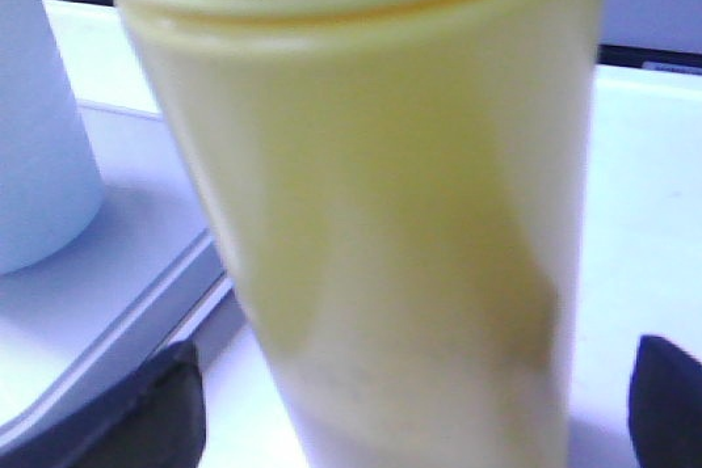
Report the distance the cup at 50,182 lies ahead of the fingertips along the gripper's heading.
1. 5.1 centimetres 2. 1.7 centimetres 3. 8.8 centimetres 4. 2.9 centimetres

3

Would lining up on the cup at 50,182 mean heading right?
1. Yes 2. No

2

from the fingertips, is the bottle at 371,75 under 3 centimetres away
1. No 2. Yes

1

